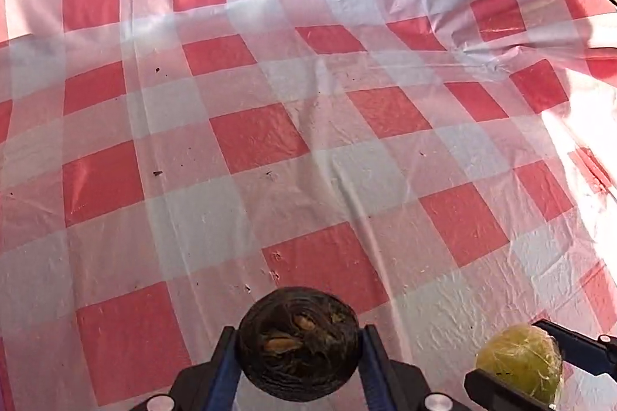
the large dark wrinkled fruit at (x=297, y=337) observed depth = 10.6 cm
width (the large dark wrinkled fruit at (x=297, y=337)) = 3.8 cm
